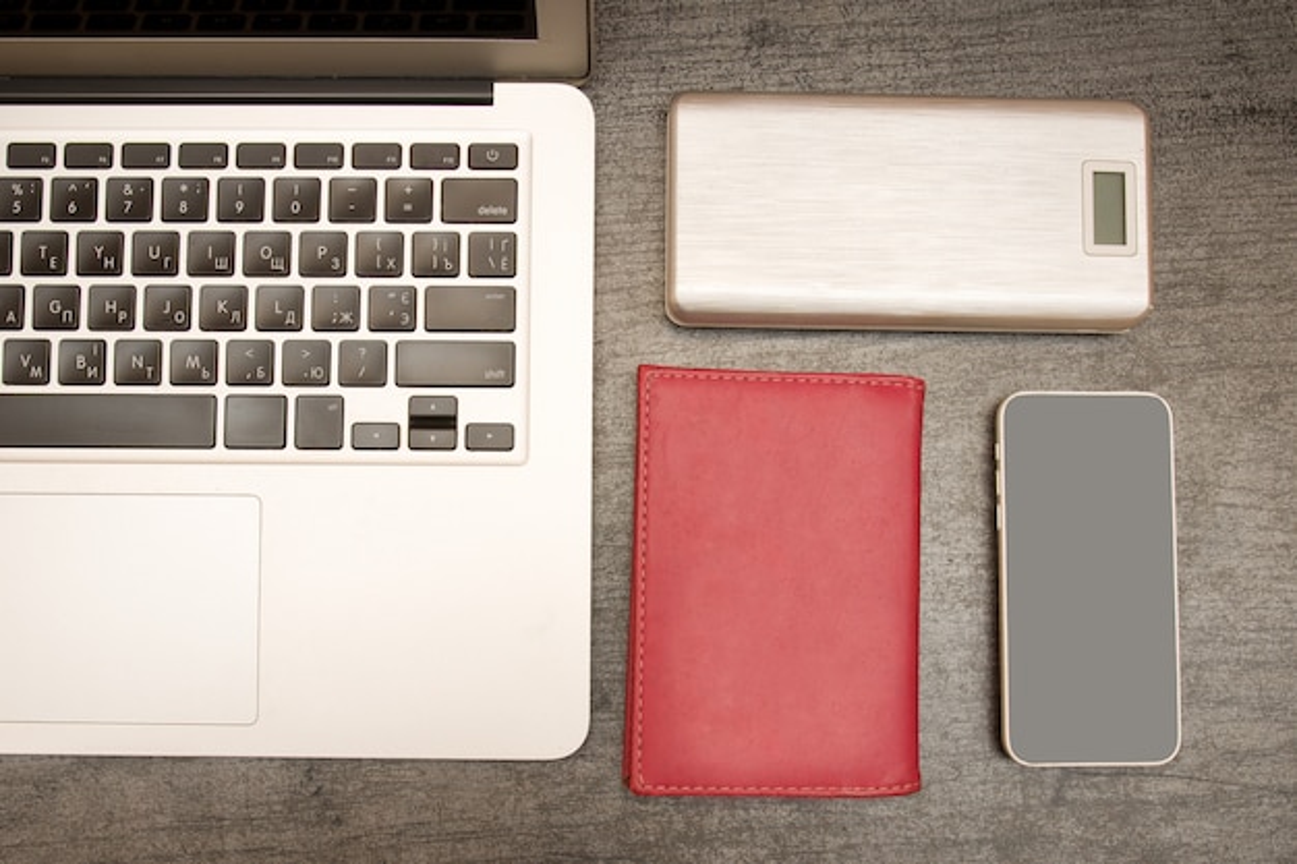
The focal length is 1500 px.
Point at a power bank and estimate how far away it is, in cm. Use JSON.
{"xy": [908, 214], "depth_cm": 50.6}
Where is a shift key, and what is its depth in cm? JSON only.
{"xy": [454, 363], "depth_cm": 49.5}
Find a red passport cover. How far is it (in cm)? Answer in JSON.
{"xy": [773, 587], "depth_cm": 50.6}
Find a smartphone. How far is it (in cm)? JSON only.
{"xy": [1086, 579], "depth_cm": 51.0}
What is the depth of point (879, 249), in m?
0.505
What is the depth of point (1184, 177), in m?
0.536
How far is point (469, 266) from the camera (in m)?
0.498
